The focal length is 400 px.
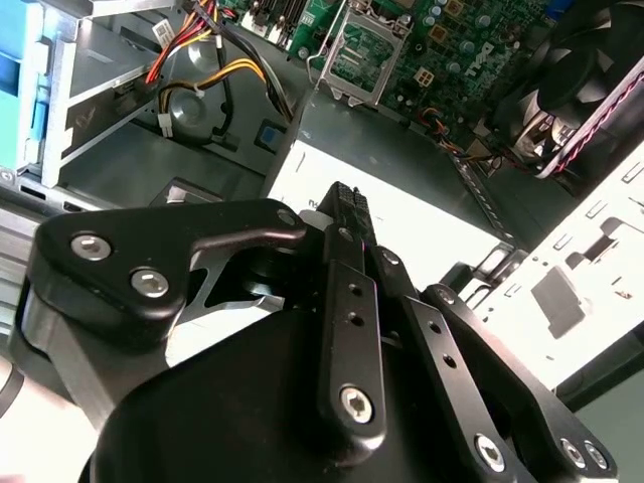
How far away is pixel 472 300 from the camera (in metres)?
0.232

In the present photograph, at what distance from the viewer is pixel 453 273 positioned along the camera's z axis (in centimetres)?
23.6

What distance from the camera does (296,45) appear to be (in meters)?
0.300

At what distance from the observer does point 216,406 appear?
6.1 cm

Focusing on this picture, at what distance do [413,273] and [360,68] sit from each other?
163mm

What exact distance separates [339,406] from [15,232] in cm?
23.7

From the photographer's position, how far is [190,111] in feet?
1.116

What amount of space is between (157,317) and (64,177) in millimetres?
233

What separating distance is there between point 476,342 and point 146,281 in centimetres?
8.2

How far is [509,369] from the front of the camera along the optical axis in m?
0.096

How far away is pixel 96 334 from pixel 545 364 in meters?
0.574

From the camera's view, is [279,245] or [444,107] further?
[444,107]

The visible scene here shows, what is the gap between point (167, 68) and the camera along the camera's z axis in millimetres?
317

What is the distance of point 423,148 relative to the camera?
0.309 meters

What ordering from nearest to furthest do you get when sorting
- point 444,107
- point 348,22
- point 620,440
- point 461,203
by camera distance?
point 461,203
point 348,22
point 444,107
point 620,440

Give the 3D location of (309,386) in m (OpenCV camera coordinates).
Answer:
(-0.002, 0.025, 0.069)

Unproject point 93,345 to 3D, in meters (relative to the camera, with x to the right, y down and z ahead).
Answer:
(-0.040, 0.018, 0.069)

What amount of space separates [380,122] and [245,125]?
11.9 centimetres

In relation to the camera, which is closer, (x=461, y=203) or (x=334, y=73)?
(x=461, y=203)

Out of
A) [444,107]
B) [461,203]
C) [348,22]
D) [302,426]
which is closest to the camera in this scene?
[302,426]

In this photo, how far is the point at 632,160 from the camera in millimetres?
180

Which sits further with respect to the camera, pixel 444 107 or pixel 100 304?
pixel 444 107

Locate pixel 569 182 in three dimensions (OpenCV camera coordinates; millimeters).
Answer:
(128, -29, 203)
